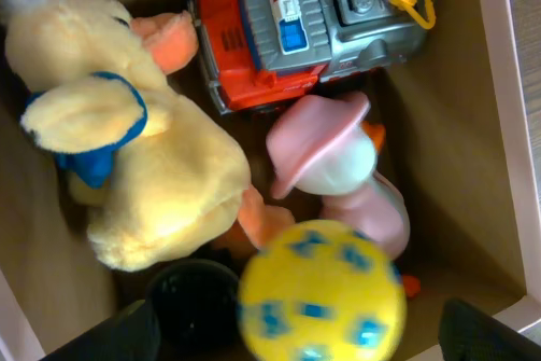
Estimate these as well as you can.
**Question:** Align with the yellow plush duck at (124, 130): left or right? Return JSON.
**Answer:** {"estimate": "left"}

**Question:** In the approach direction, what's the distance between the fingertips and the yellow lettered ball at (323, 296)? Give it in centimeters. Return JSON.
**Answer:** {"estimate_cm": 1.3}

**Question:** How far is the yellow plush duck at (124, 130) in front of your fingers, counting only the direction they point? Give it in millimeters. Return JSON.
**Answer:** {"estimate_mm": 41}

